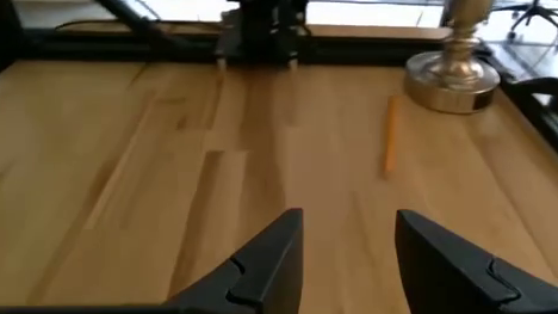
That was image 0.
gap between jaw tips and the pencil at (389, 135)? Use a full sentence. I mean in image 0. The distance from the fingertips to the pencil at (389, 135) is 35.9 cm.
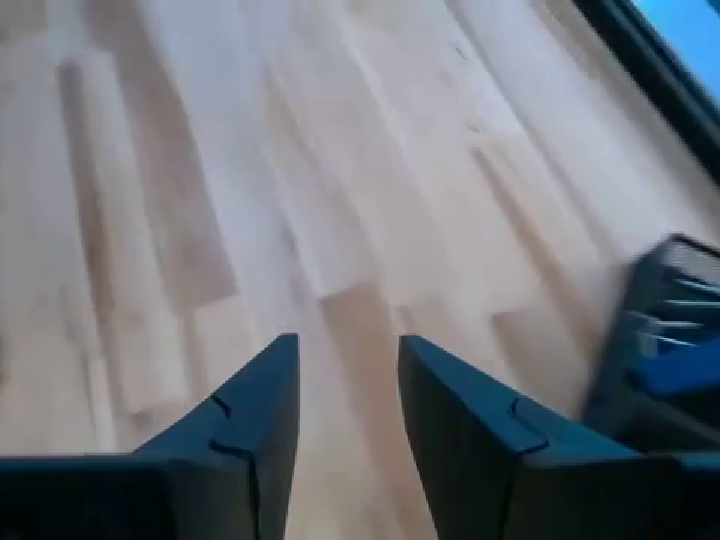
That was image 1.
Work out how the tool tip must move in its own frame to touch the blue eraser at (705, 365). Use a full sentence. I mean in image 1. In the tool frame, the blue eraser at (705, 365) is offset from the fingertips by 19.1 cm to the right, 7.6 cm down and 11.8 cm forward.
